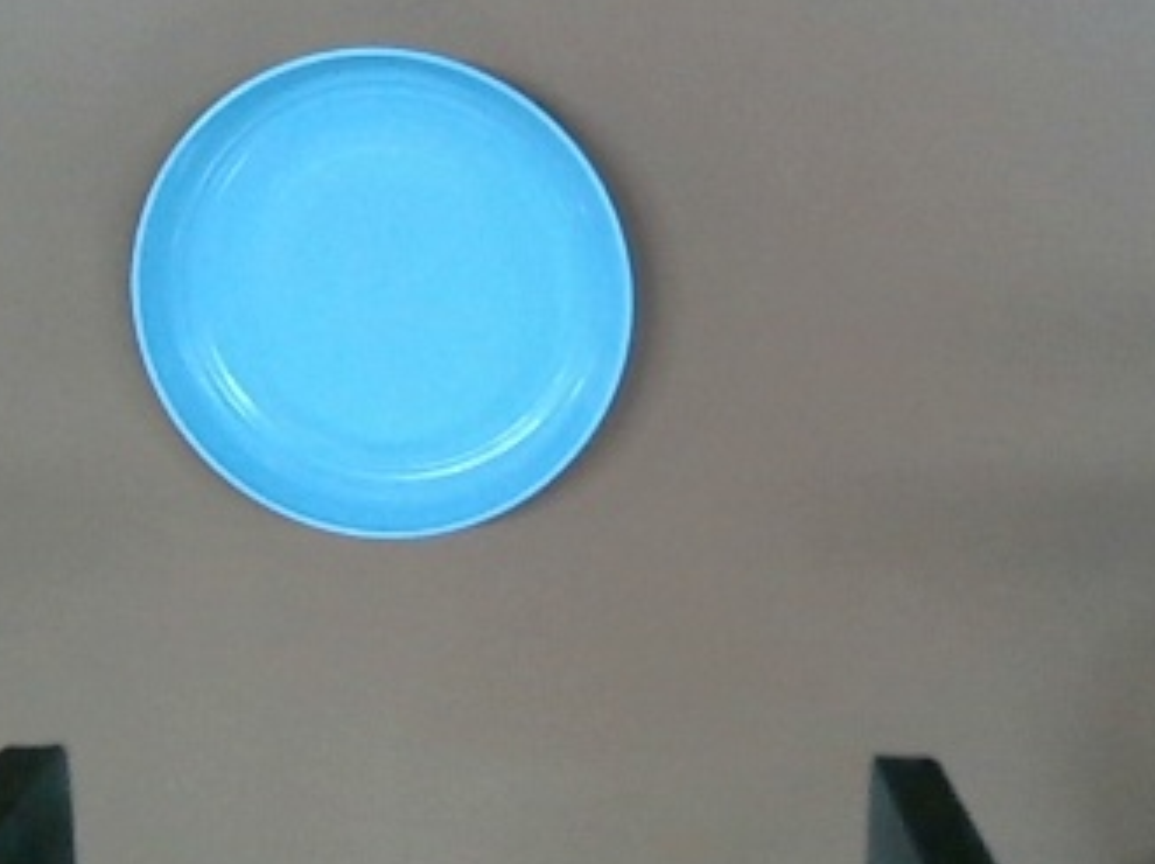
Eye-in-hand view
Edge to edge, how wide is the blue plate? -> ~8.0 inches
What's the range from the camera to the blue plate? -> ~21.8 inches
